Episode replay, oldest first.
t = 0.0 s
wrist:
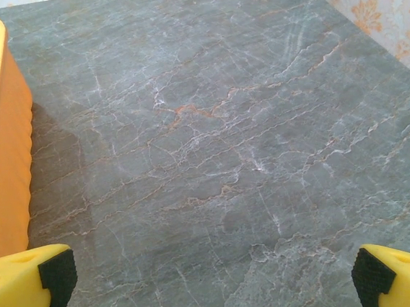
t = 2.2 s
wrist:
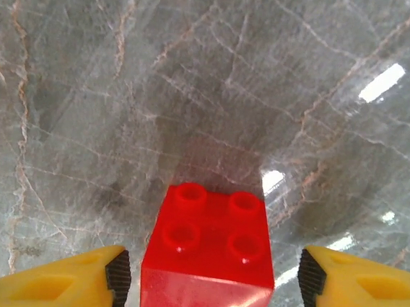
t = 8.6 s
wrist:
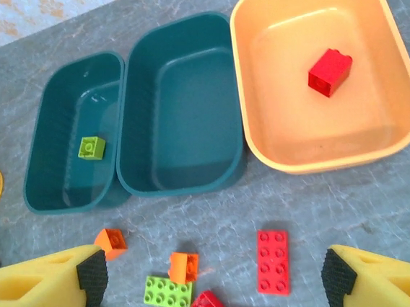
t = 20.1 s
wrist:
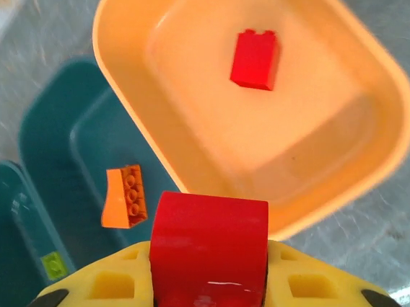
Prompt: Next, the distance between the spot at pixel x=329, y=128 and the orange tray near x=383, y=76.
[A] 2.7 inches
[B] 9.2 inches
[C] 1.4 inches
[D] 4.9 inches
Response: [A]

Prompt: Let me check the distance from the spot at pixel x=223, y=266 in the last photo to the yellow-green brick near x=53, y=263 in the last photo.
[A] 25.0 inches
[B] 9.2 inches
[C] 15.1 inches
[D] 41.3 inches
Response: [C]

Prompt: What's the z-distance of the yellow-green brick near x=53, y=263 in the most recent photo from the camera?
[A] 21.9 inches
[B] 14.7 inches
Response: [B]

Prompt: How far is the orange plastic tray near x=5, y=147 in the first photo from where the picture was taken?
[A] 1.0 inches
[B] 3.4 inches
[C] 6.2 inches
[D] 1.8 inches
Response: [C]

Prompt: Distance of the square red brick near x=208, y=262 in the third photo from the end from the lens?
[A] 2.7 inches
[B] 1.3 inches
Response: [A]

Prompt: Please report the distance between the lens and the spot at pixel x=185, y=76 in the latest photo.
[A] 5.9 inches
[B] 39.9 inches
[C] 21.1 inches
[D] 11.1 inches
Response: [D]

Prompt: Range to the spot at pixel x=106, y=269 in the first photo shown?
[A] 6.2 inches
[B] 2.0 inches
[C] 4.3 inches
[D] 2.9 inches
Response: [A]

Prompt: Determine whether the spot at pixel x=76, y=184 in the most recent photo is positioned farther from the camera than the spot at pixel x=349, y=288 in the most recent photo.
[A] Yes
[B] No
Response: [A]

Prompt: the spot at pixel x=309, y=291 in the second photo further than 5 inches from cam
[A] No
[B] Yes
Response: [A]

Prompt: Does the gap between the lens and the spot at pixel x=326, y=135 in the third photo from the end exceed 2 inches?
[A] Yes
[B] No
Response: [A]

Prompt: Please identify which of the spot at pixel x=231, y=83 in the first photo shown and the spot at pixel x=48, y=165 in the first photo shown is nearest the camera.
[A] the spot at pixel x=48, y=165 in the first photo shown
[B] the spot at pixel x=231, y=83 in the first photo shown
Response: [A]

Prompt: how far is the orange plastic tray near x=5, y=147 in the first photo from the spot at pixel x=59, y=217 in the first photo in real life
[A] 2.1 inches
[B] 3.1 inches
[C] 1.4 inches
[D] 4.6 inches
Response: [A]

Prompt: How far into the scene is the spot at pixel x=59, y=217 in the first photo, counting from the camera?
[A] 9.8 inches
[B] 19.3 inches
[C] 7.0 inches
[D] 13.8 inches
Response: [C]

